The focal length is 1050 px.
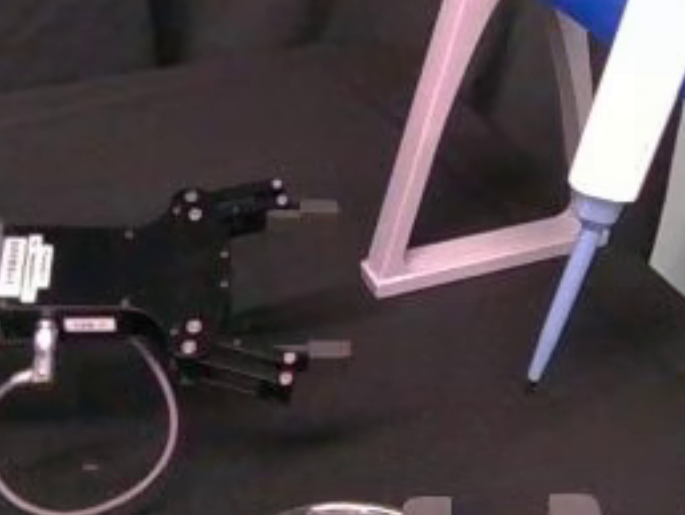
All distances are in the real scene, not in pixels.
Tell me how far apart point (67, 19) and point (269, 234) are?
27.9cm

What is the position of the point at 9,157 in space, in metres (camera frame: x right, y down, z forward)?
(-0.238, -0.072, 0.766)

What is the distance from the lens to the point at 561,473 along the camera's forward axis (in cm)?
52.5

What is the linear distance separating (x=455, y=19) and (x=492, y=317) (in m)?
0.18

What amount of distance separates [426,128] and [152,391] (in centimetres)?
20.5

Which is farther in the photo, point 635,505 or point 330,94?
point 330,94

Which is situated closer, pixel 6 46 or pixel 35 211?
pixel 35 211

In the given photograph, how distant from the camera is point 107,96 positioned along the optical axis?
2.751 ft

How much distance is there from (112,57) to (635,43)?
1.844 feet

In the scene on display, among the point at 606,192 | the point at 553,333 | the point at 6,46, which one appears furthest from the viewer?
the point at 6,46

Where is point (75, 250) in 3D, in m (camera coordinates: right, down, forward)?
(-0.115, -0.003, 0.463)

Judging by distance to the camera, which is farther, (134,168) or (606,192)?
(134,168)

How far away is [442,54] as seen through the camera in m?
0.56

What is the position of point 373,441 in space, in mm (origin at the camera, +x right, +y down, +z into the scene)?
(16, 94, 540)

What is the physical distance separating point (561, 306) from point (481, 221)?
24.8cm

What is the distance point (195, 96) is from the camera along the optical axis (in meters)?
0.84

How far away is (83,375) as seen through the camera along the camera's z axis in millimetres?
575

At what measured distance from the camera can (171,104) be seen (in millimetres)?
831

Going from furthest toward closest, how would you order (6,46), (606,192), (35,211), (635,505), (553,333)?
(6,46) → (35,211) → (635,505) → (553,333) → (606,192)

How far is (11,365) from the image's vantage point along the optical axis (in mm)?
583

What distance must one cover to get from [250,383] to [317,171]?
0.32 m

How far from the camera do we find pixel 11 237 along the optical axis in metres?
0.46

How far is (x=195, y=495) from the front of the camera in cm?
51.1
